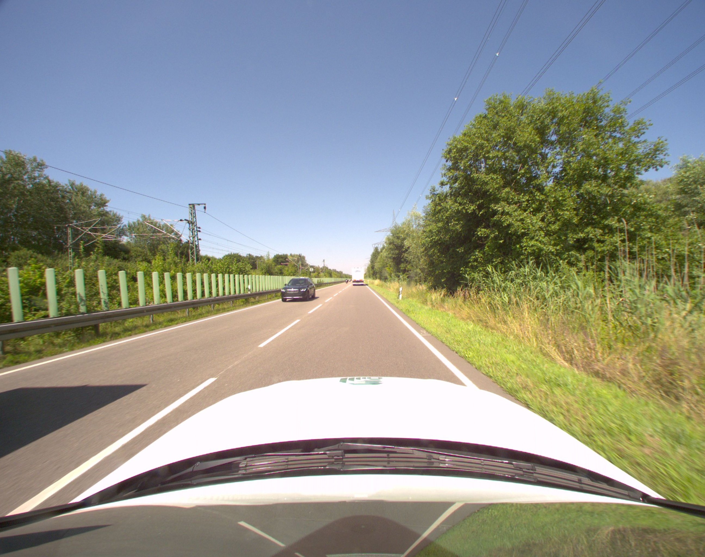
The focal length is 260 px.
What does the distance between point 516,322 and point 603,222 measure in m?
4.85

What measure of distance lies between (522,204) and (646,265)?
4820mm

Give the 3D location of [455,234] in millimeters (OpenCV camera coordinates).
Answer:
(5276, -2287, 14215)

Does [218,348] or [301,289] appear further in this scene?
[301,289]

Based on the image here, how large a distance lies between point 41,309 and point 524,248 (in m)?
12.7

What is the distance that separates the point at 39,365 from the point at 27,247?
1.41 m

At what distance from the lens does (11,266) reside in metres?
2.96

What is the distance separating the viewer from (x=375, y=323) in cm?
899

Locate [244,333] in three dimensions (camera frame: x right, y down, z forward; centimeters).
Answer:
(-324, 160, 760)

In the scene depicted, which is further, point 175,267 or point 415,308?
point 175,267

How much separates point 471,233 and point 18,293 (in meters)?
14.6

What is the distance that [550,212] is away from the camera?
868cm

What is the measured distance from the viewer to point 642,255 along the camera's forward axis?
7.95 meters

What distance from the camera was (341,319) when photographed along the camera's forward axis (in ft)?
32.3

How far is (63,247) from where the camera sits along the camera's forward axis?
3.49 m

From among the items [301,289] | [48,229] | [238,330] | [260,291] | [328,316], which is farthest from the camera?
[260,291]

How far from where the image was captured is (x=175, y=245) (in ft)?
53.2

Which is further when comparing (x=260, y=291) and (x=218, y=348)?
(x=260, y=291)

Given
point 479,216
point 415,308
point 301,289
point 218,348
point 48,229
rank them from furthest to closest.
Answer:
point 301,289 > point 479,216 > point 415,308 > point 218,348 > point 48,229

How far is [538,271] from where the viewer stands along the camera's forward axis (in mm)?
7824

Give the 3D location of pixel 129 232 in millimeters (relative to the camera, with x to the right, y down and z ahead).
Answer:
(-51548, -9897, 59682)

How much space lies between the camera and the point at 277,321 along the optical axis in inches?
383

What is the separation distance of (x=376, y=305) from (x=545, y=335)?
941 cm
